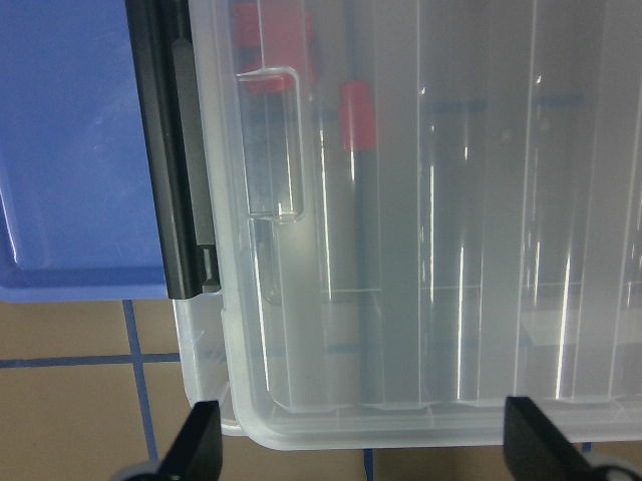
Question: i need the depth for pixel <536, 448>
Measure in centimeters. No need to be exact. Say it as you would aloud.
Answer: Twelve centimetres

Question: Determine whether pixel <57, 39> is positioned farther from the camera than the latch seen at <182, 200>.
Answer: Yep

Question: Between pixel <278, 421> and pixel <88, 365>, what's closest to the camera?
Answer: Pixel <278, 421>

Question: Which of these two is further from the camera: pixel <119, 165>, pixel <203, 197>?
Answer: Pixel <119, 165>

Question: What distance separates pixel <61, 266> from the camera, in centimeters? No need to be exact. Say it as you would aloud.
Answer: Forty-six centimetres

